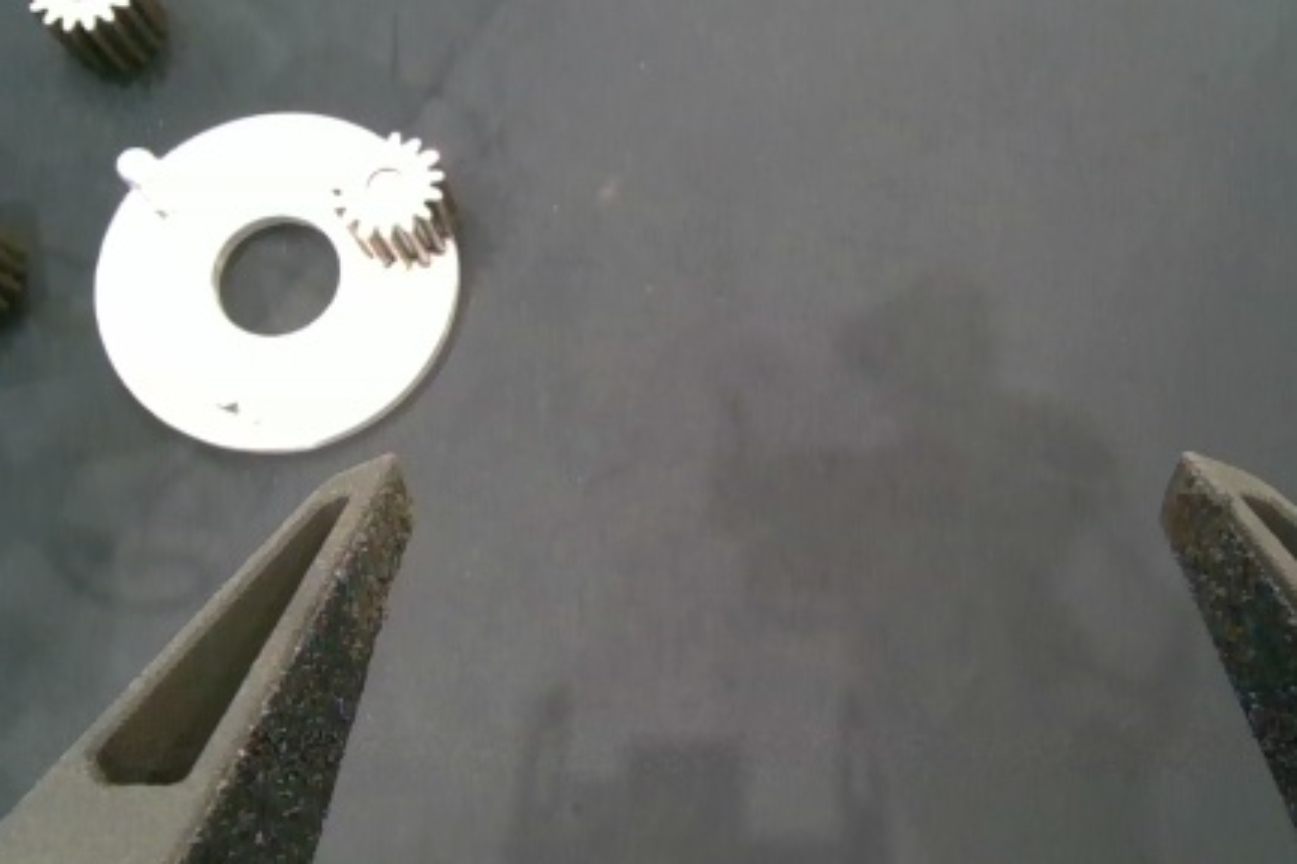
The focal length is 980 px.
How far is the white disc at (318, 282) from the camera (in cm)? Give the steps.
Actual span ≈ 13.9 cm
Opposite edges: (97, 282), (458, 282)
Span in pixels = 458 − 97 = 361 px
Distance from the camera = focal length × actual span / span in pixels = 980 × 13.9 / 361 = 37.7 cm
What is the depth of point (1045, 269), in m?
0.384
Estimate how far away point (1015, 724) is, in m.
0.351
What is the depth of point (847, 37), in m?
0.403
